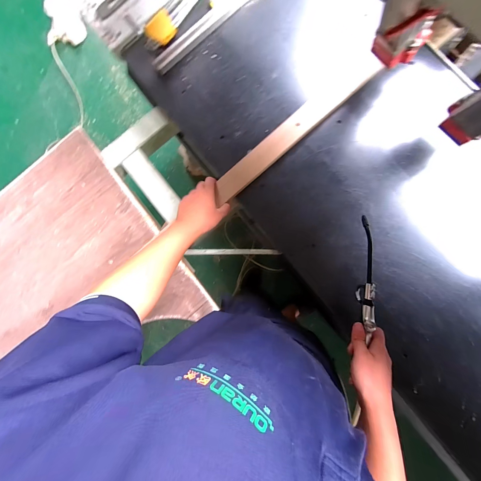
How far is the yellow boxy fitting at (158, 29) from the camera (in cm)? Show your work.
Edge pixels: (168, 12), (146, 36)
Real size: about 7.8 cm
Size in the image = sqrt((168 - 146)^2 + (36 - 12)^2) = 33 px
Focal length: about 240 px
Distance from the camera = focal length * real size / size in the image = 240 * 7.8 / 33 = 56.7 cm
